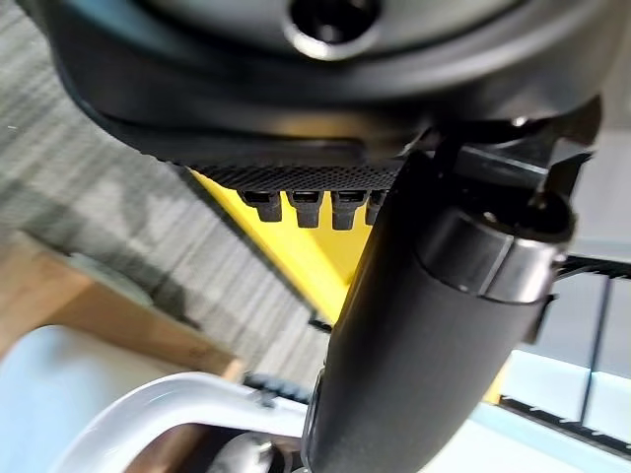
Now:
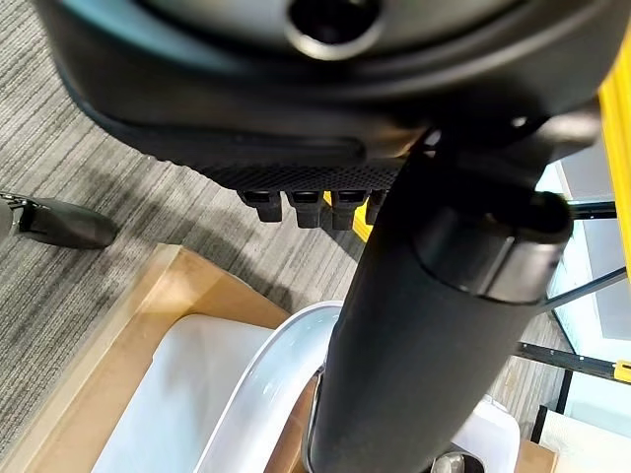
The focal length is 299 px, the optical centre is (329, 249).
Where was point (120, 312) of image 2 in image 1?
out of view
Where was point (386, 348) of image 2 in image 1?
on the gripper
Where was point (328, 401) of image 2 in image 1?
on the gripper
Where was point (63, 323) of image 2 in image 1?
out of view
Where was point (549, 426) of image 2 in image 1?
hidden
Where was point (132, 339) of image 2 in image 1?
out of view
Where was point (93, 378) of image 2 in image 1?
out of view
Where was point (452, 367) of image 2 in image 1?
on the gripper
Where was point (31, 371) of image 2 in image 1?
out of view
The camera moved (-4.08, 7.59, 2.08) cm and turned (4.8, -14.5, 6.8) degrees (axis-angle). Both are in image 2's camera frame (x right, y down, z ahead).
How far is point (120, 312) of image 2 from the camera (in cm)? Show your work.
Same point in image 1: out of view, so can't triangulate
Depth by eye ~ 46.6 cm
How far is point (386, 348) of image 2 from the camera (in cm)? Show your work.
Same point in image 1: it moves with the camera, so can't triangulate
Depth by eye ~ 8.8 cm
